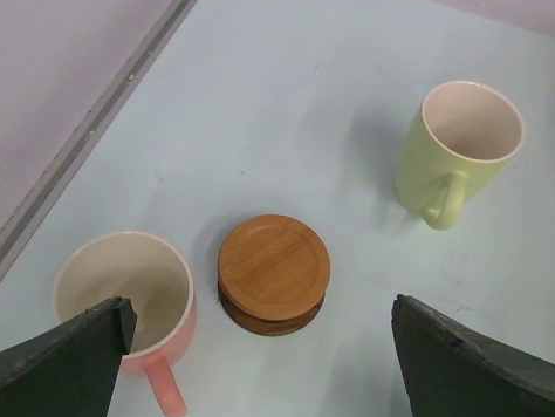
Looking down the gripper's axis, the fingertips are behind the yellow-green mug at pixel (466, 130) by 25 cm.
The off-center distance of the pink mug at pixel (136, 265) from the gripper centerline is 8 cm left.
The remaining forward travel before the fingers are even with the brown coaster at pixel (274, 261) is 15 cm.
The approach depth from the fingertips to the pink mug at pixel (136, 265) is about 11 cm.
